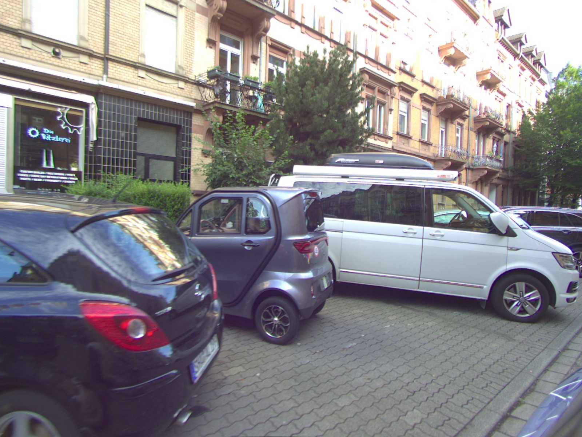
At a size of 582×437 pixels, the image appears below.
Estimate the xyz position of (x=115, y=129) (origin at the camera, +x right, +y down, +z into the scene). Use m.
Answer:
(-5.10, -2.50, 10.22)

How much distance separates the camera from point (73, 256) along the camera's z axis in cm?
274

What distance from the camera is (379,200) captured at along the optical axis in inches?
224

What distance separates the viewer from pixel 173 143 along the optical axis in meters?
12.0

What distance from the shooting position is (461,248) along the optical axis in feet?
17.7

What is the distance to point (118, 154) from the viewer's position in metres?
10.3

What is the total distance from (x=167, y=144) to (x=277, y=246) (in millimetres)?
9149

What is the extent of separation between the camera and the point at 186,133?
11.8 metres

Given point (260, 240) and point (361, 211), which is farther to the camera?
point (361, 211)

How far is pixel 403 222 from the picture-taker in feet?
18.4

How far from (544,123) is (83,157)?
33.9m

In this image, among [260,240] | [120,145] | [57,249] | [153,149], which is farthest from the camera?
[153,149]

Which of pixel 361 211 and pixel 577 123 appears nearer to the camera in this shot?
pixel 361 211

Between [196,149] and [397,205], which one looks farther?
[196,149]

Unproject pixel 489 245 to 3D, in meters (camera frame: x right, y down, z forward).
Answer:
(2.83, 0.37, 5.34)

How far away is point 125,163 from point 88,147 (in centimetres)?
105

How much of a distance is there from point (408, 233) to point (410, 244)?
174mm

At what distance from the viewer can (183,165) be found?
1180 cm

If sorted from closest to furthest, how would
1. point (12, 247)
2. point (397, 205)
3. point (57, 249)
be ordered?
point (12, 247) → point (57, 249) → point (397, 205)

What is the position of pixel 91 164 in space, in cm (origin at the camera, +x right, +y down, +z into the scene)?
(-567, -147, 993)

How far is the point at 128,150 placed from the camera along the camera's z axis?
34.4ft

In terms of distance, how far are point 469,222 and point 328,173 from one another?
2.29 metres

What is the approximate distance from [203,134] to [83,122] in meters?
3.78
